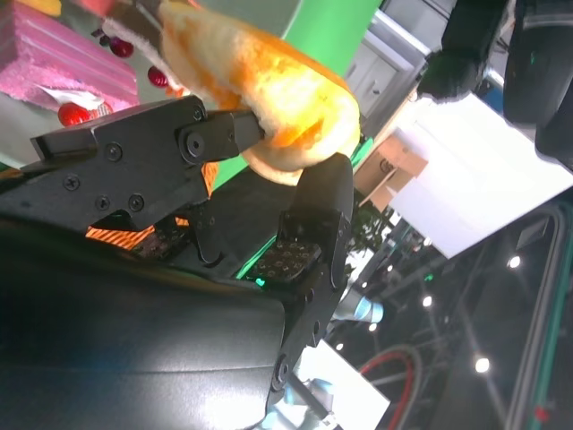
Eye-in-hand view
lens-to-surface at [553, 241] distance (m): 4.1
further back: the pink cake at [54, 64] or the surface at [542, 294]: surface at [542, 294]
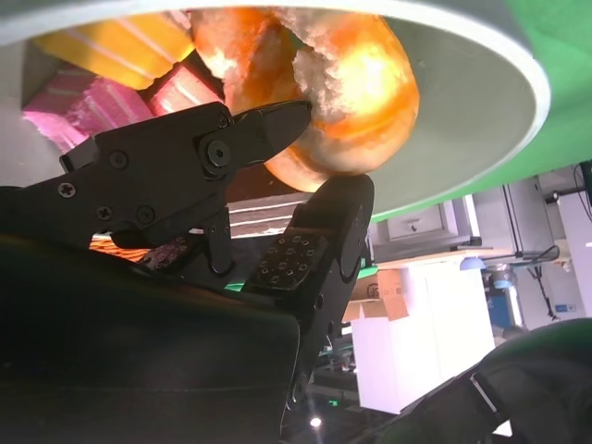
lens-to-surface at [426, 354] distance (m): 2.5
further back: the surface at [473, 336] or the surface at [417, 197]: surface at [473, 336]
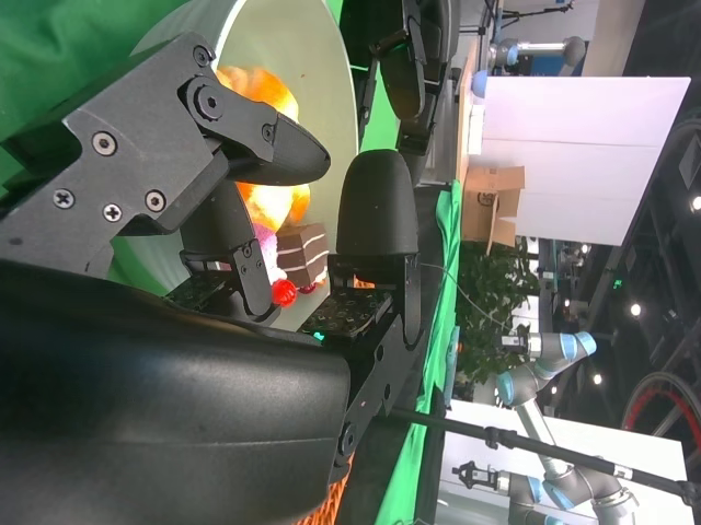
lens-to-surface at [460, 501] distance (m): 1.6
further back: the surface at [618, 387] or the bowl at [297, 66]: surface at [618, 387]
